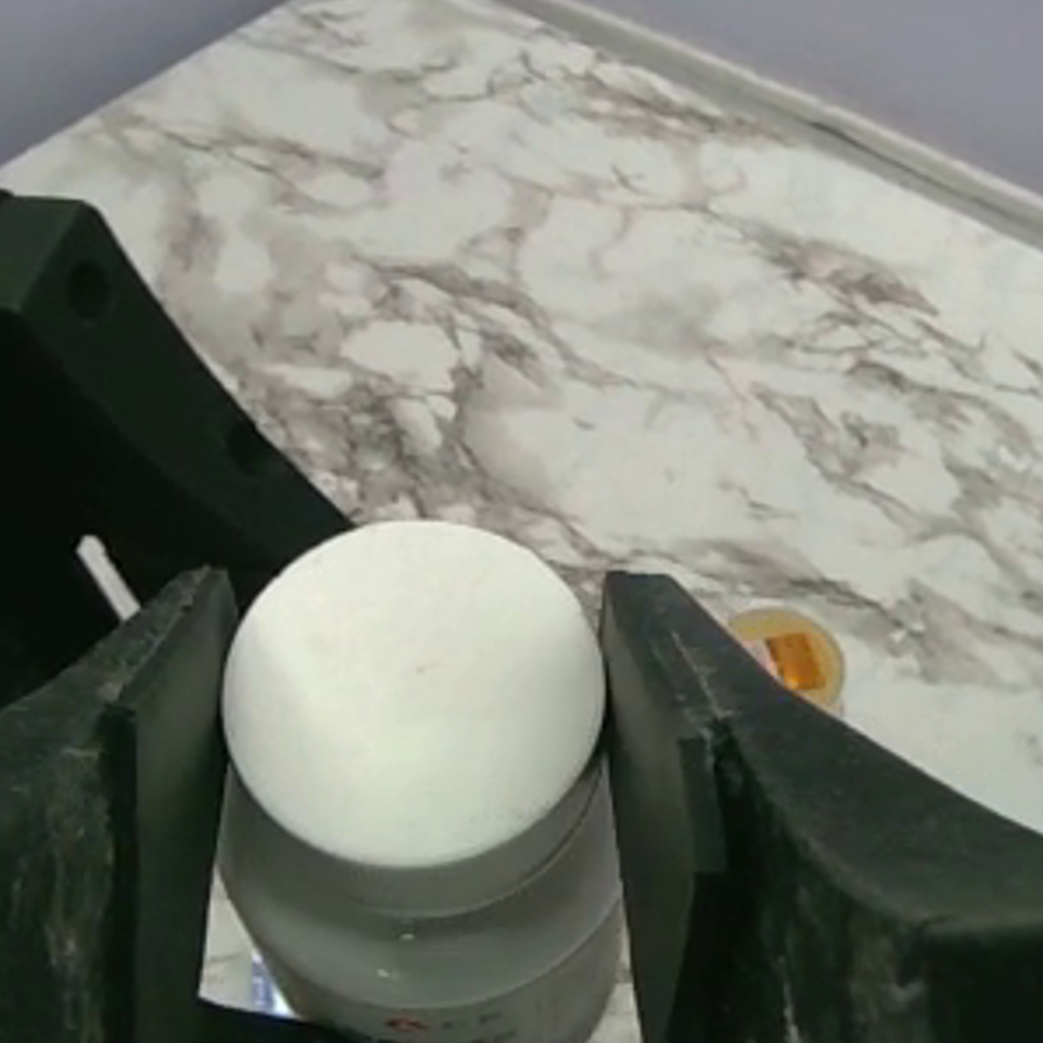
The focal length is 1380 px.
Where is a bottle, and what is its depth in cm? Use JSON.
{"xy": [418, 841], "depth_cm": 12.9}
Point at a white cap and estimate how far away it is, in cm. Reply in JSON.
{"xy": [418, 694], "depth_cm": 13.7}
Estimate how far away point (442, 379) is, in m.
0.618
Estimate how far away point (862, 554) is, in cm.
54.6
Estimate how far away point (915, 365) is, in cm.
61.3
